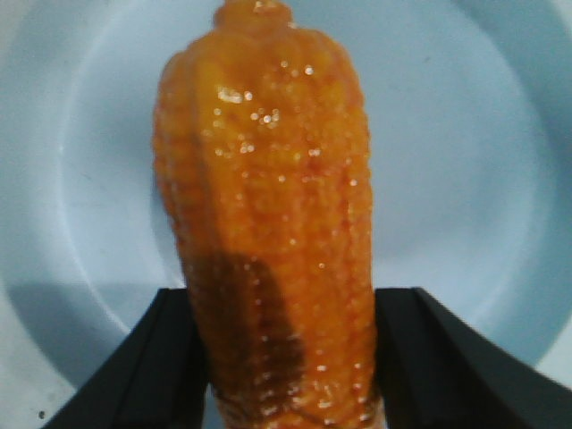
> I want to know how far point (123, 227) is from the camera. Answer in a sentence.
It's roughly 14.3 cm from the lens.
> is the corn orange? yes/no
Yes, it's orange.
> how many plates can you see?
There is one plate in view.
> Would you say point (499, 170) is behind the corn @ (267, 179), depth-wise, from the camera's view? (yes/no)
yes
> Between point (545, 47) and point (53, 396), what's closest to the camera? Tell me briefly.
Going with point (545, 47).
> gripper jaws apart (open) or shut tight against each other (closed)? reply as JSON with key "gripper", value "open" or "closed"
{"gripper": "open"}
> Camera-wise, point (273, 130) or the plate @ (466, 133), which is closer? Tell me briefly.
Point (273, 130), I think.
